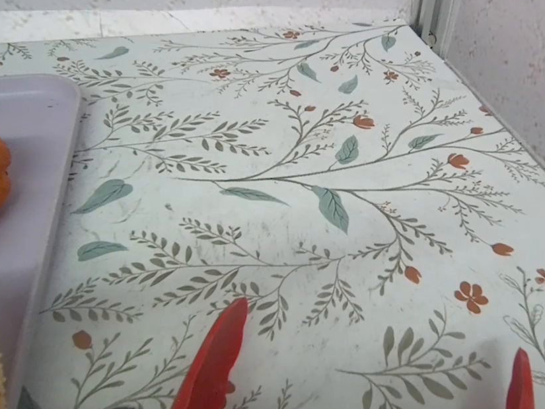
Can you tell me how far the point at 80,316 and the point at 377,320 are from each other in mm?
135

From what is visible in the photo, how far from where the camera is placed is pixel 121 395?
19.6 cm

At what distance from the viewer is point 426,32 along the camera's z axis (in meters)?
0.468

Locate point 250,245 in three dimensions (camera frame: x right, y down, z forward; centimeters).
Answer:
(-1.0, 2.0, 24.5)

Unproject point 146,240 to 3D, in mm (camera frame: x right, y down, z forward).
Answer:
(-63, 17, 252)

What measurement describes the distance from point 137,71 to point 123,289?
0.667ft

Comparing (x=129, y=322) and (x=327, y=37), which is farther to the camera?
(x=327, y=37)

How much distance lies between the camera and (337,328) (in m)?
0.208

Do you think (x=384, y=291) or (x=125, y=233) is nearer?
(x=384, y=291)

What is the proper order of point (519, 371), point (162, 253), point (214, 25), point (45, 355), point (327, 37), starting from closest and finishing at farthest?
point (519, 371)
point (45, 355)
point (162, 253)
point (327, 37)
point (214, 25)

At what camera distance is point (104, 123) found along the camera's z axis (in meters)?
0.327

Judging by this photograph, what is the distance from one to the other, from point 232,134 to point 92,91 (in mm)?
116

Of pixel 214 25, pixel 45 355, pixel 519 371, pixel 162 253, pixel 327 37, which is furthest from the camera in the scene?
pixel 214 25

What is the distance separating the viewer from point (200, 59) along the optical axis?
1.272 feet

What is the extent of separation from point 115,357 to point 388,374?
0.117 metres

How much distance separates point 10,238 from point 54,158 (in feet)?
0.198

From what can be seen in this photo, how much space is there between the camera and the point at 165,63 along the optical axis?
385 mm

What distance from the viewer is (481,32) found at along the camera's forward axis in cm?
41.8

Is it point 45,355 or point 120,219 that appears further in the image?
point 120,219

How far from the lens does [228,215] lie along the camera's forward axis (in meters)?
0.262

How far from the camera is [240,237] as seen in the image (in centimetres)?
25.0

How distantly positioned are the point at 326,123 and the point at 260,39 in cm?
13.9

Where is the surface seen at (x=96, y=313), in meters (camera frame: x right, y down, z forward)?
(-0.077, 0.045, 0.222)
